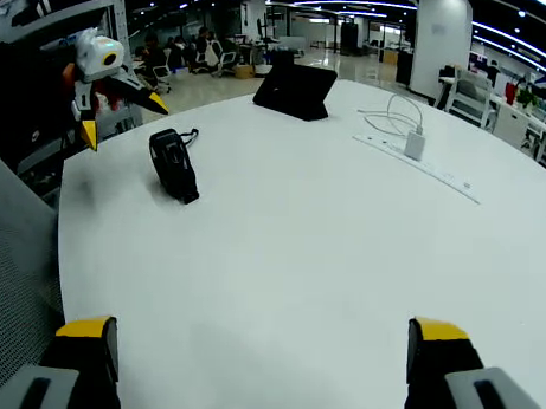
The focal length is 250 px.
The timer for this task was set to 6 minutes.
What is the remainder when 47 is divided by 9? 2
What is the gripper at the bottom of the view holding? Nothing
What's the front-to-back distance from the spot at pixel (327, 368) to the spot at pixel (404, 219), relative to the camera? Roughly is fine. Roughly 0.14 metres
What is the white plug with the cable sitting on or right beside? The white ruler-like strip
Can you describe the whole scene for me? A large white table stands in an open office, with a few black items, a white ruler-like strip and a white plug with a cable on it. Two yellow-tipped gripper fingers show at the bottom, and another gripper with yellow tips is at the upper left. Desks, chairs and people can be seen in the background under bright ceiling lights.
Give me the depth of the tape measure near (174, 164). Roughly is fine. Roughly 0.32 metres
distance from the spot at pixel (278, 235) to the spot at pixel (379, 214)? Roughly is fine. Roughly 0.15 metres
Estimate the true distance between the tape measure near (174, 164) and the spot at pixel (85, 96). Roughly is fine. Roughly 0.19 metres
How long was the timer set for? The timer was set for 6 minutes.
